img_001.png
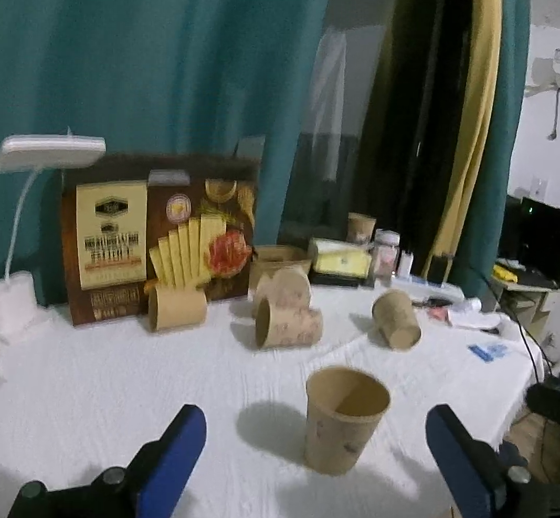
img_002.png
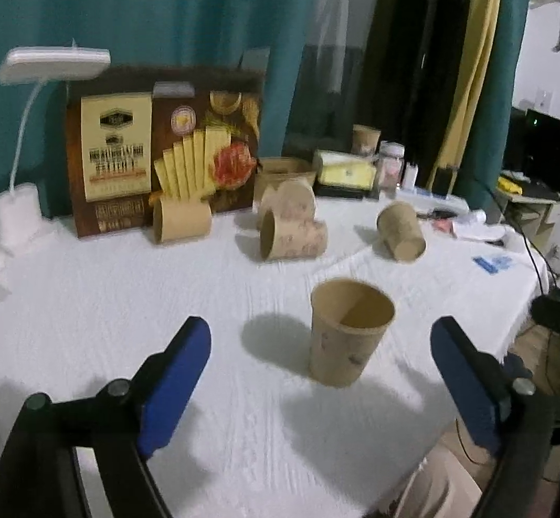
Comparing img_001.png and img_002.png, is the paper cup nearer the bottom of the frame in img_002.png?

no

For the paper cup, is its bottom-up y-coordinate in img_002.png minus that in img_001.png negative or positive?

positive

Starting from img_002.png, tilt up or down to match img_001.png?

up

